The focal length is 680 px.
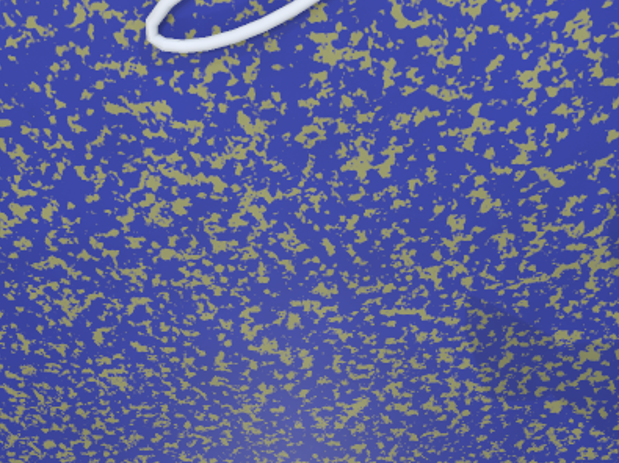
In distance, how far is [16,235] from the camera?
0.381 metres

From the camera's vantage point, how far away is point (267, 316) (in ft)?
1.388

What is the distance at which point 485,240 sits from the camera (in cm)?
39.2

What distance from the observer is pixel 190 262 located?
396 millimetres

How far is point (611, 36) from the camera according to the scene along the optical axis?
12.75 inches

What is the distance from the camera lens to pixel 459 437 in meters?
0.496

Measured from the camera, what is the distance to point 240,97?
1.101 ft
